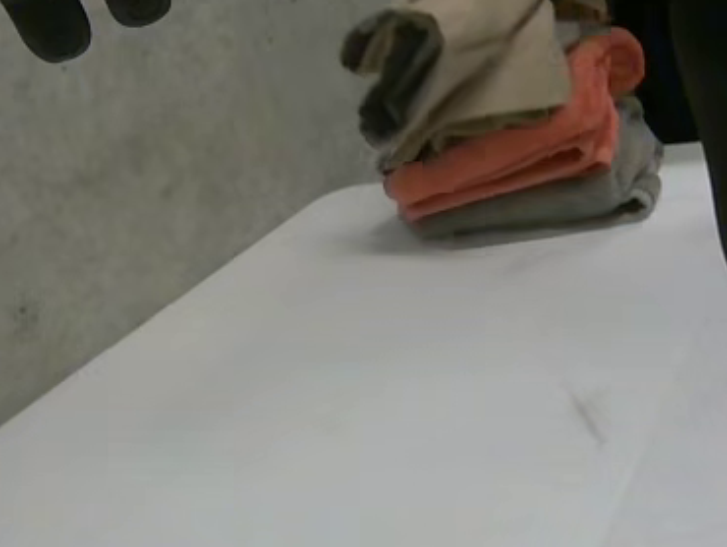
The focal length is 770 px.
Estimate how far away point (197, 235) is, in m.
0.854
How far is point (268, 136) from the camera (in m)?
0.948
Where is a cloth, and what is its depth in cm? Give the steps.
Pixel: (576, 144)
Edges: (435, 213), (644, 70)
Span in pixels = sqrt((644 - 435)^2 + (213 - 70)^2) = 253 px
Real span ≈ 21.5 cm
Depth = focal length * real span / span in pixels = 770 * 21.5 / 253 = 65.4 cm
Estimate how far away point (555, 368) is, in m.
0.466
